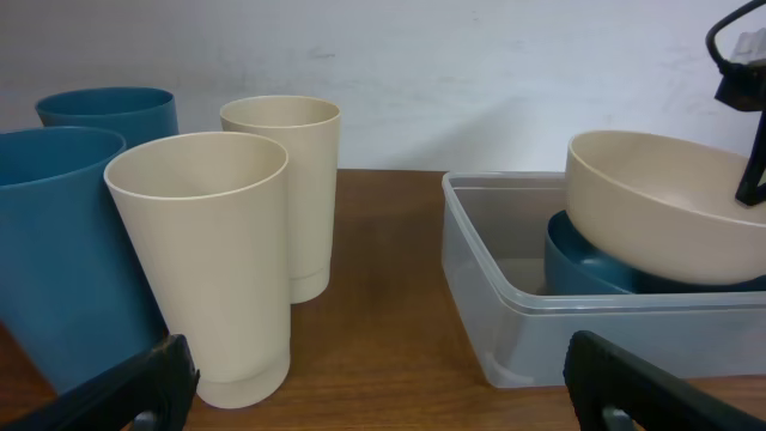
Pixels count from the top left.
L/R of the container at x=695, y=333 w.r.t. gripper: right
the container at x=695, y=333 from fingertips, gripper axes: right 21.1 cm / down 11.3 cm / forward 12.8 cm
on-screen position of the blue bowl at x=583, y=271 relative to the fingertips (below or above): above
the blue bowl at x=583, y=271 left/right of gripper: right
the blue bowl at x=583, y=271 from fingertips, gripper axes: right 15.3 cm / down 9.5 cm / forward 17.6 cm
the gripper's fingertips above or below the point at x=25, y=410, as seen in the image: above
